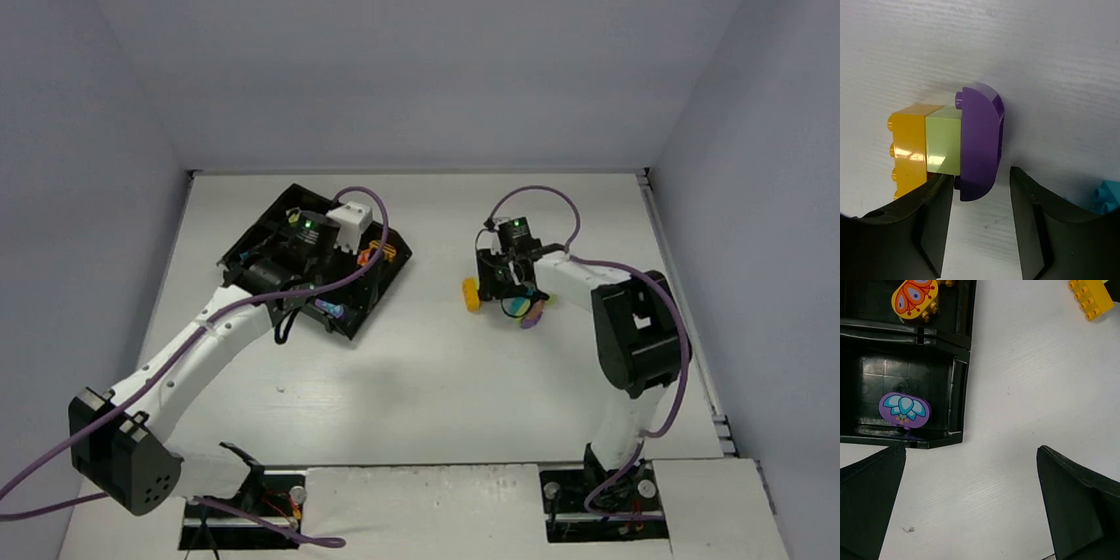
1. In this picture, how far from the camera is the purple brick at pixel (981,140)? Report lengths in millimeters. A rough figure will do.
111 mm
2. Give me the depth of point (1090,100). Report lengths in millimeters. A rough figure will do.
131 mm
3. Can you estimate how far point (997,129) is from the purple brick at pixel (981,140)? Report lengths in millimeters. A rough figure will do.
10 mm
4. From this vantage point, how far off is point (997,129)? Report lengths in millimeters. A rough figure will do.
109 mm
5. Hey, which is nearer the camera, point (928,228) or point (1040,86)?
point (928,228)
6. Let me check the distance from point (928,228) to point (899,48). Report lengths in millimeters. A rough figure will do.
108 mm
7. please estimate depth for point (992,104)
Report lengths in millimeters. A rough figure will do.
105 mm
